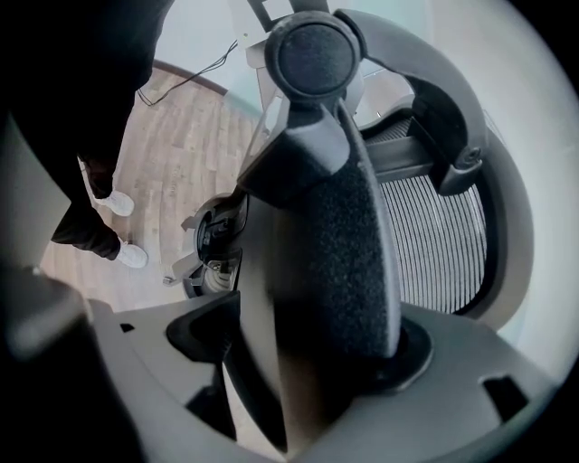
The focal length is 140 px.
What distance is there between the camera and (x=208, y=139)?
959 mm

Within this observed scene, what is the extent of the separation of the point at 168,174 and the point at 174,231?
39.3 centimetres

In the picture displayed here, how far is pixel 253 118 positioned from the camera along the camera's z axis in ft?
4.730

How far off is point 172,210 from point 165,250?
0.258m

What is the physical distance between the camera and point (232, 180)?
111.2 centimetres

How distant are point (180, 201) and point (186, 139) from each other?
1.753 feet

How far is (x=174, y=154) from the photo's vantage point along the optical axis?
2.407ft

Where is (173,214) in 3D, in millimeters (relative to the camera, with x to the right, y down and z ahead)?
(-760, -98, 714)

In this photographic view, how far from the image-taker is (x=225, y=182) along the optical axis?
1.058 meters

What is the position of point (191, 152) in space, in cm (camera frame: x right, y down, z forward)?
(-78.2, -60.8, 84.0)

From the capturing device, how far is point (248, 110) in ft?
4.501

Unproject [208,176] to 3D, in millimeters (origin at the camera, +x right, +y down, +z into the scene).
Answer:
(-655, -421, 941)

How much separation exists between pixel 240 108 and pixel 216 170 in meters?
1.040

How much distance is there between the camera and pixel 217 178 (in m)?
1.001

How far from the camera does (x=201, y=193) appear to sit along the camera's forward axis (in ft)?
2.901

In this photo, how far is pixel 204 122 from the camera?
0.928 m
